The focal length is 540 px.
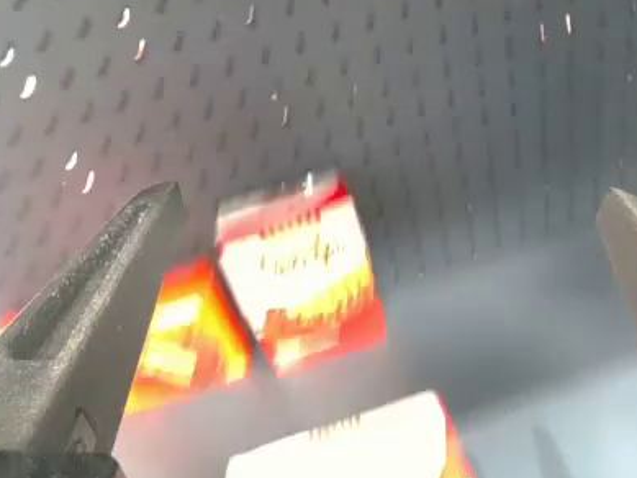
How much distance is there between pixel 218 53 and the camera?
0.356 meters

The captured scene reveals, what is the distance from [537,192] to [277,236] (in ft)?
0.797

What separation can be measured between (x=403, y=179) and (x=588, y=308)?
18.0 cm

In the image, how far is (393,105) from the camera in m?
0.400

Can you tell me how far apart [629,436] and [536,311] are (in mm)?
121

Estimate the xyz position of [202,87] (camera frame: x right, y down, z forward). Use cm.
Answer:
(-7.6, -10.2, 36.6)

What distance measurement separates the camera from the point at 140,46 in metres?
0.346

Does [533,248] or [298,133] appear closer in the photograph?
[298,133]

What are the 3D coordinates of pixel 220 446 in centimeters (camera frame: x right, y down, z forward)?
(-7.2, 15.4, 41.0)

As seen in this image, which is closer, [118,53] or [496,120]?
[118,53]

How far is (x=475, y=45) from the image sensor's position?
1.268 feet

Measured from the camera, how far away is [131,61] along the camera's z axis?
0.350m

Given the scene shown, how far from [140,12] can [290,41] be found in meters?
0.094

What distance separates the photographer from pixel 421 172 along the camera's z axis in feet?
1.434

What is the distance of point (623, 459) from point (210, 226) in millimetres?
322

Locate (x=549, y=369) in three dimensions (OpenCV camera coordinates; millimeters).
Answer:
(169, 95, 386)

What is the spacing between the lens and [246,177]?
41.0 cm

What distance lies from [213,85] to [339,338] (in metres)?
0.220

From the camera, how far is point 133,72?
0.353 m

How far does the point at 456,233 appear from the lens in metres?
0.477
